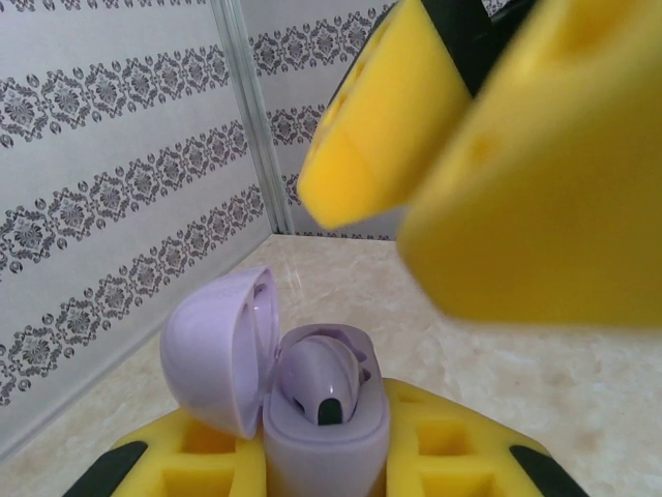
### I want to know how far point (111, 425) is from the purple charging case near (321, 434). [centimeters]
50.7 centimeters

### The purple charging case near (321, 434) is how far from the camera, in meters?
0.057 meters

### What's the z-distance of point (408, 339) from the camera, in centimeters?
50.2 centimeters

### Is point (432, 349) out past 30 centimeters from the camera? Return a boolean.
true

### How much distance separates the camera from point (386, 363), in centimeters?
47.2 centimeters

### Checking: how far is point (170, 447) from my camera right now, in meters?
0.060 meters

